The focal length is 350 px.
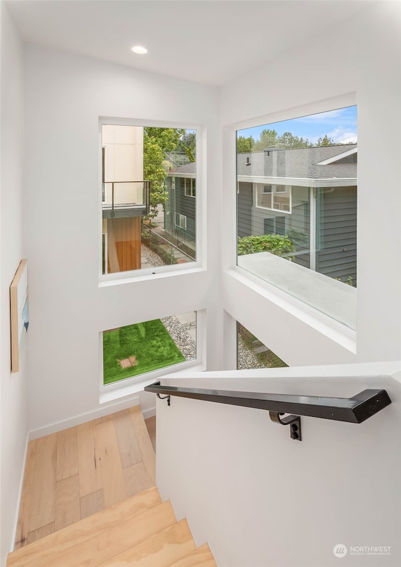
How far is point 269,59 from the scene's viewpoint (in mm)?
2672

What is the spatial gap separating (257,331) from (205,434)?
1909 mm

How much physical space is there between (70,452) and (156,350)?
1.30 m

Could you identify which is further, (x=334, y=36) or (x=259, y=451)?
(x=334, y=36)

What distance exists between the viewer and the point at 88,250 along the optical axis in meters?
3.15

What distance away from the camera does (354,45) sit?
1.95m

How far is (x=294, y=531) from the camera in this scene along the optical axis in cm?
93

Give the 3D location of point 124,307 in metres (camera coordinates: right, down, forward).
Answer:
(-0.75, 0.24, 3.46)

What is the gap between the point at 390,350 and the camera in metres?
1.91

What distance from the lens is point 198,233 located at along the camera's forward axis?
12.7ft

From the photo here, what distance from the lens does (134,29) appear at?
223cm

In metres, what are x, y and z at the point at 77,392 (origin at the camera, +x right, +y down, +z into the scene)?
(-1.18, 1.05, 3.33)

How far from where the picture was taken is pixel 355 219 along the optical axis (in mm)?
2260

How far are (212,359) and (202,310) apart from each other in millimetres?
597

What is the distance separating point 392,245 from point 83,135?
8.35 feet

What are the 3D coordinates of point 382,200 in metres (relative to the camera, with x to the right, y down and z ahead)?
(0.99, -0.45, 1.89)

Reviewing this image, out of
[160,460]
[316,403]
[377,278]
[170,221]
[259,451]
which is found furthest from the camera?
[170,221]

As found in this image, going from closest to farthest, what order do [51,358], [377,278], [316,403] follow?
[316,403] → [377,278] → [51,358]

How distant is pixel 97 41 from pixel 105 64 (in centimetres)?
46

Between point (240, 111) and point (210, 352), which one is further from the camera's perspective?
point (210, 352)

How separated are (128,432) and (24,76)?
3186 millimetres

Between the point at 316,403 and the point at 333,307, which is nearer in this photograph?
the point at 316,403

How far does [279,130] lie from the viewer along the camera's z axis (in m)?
2.91
